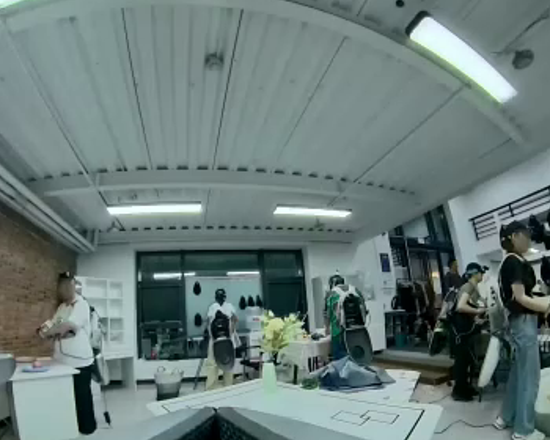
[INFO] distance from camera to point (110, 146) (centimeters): 213.7
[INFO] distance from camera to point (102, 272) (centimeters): 345.5
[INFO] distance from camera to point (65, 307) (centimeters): 157.6
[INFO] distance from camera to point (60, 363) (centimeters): 127.5
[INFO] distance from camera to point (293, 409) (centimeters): 61.6
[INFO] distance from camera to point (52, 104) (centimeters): 146.7
